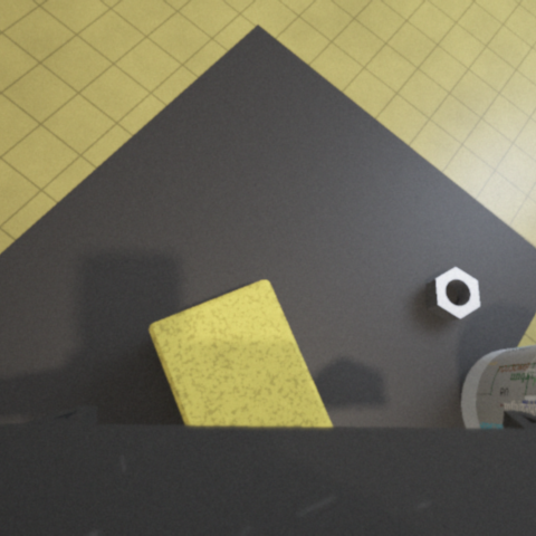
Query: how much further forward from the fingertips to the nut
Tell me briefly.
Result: Roughly 15.1 centimetres.
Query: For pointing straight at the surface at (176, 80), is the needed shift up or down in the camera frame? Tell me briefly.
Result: Should be up.
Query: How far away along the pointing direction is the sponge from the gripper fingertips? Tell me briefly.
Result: 7.9 centimetres more.
